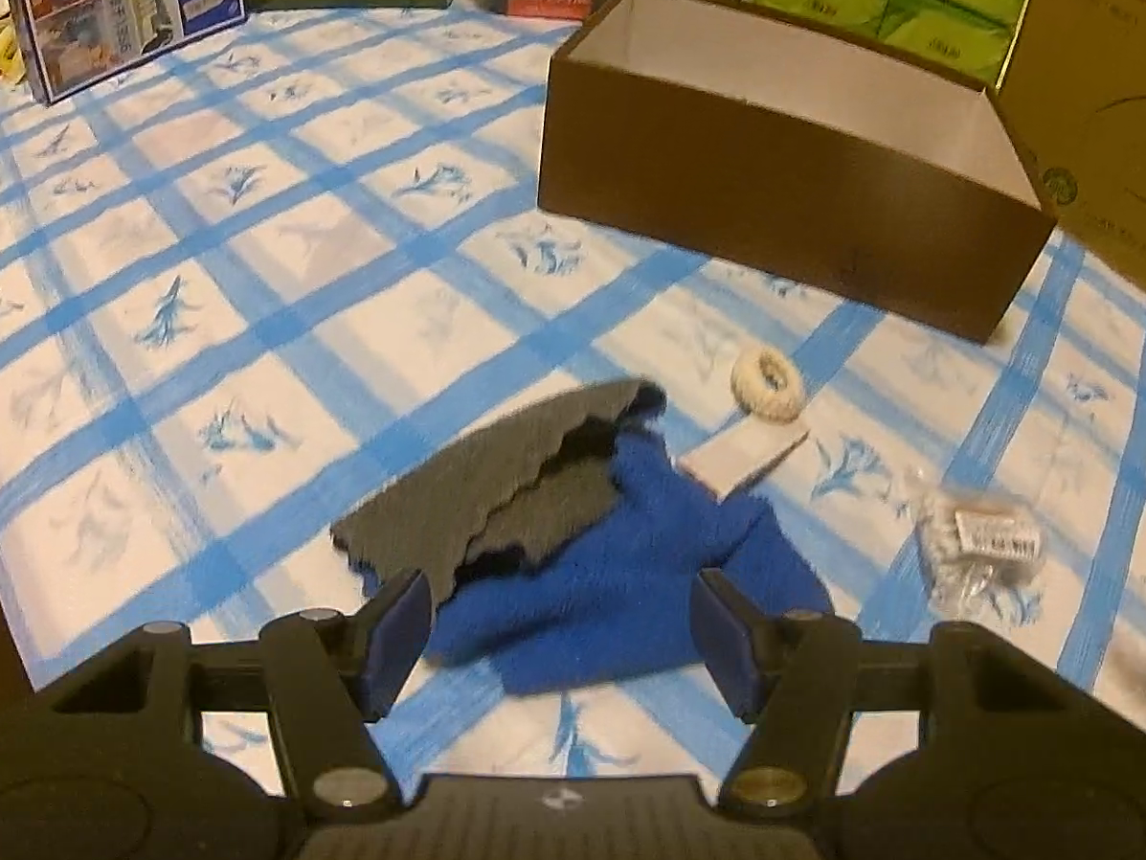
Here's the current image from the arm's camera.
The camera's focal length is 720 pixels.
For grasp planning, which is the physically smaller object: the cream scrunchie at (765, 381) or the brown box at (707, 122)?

The cream scrunchie

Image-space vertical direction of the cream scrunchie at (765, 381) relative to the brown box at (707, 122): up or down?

Down

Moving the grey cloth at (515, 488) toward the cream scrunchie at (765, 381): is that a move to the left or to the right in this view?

Right

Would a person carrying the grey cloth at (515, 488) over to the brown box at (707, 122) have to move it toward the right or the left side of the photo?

Right

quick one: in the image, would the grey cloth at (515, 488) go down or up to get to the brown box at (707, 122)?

Up

